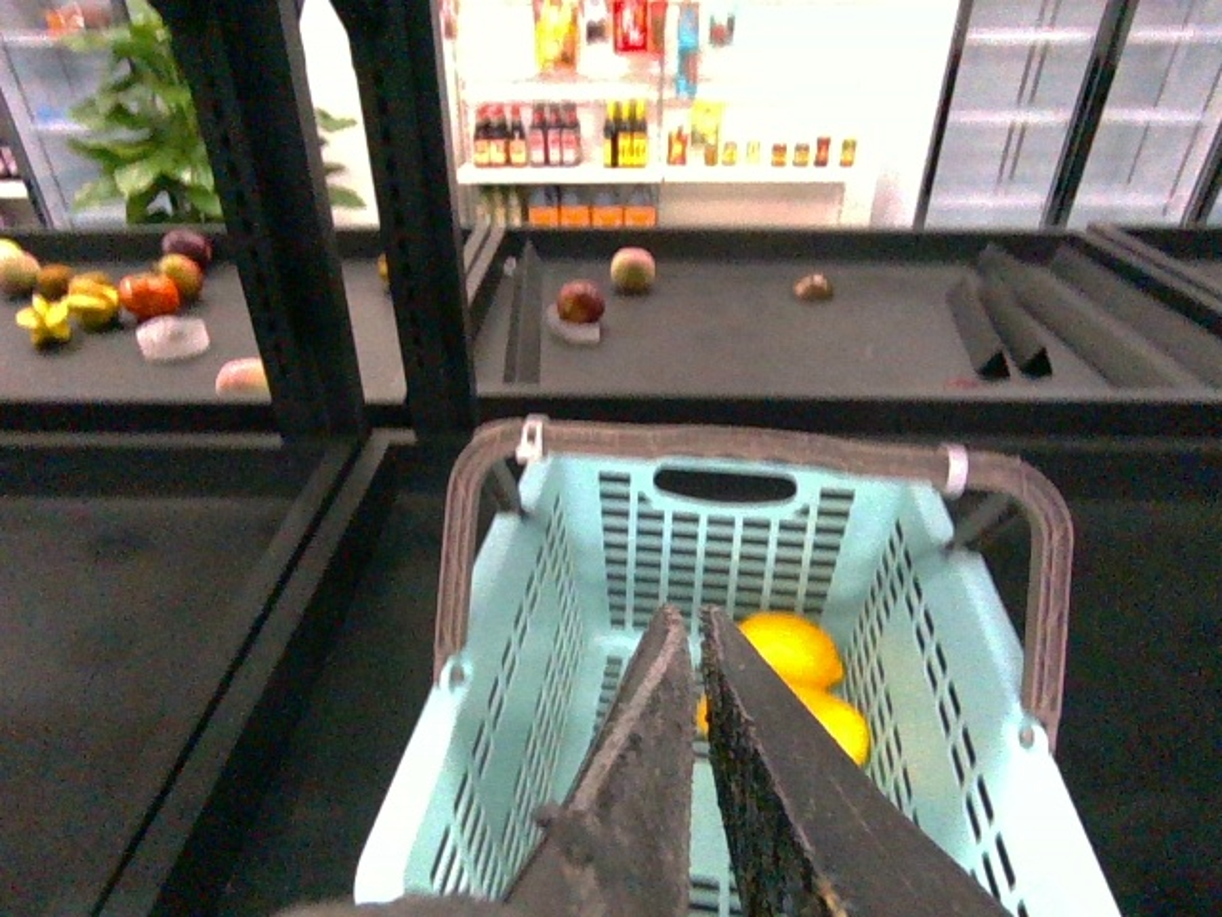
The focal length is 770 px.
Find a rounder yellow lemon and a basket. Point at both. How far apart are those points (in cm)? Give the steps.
Rounder yellow lemon: pixel (799, 650), depth ~ 58.2 cm
Basket: pixel (854, 553), depth ~ 59.7 cm
Gap in the image plane ~ 8.7 cm
Depth gap = 59.7 - 58.2 = 1.5 cm
Straight-line distance = sqrt(gap in the image plane**2 + depth gap**2) = sqrt(8.7**2 + 1.5**2) = 8.8 cm
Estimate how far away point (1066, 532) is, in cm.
34.3
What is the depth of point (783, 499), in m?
0.61
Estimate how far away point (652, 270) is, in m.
1.52
